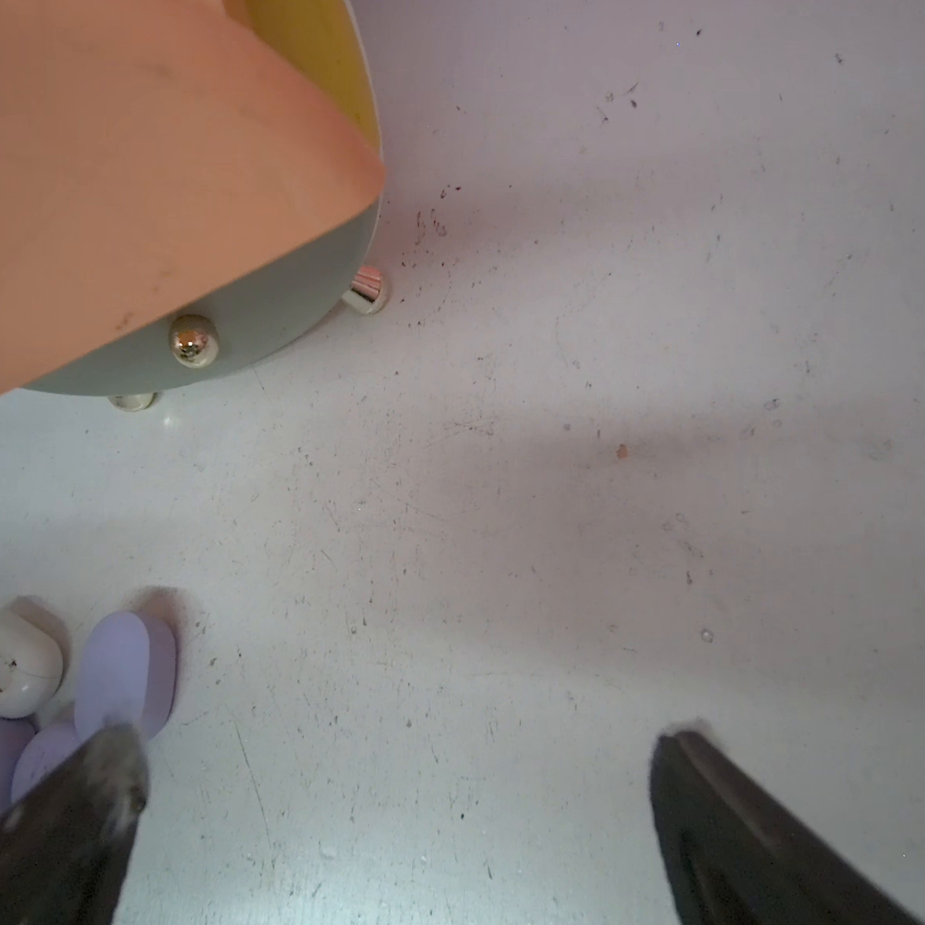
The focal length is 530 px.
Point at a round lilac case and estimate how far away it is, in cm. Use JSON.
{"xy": [126, 673], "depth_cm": 25.3}
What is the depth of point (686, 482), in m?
0.23
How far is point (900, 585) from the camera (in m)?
0.20
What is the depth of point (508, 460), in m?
0.26
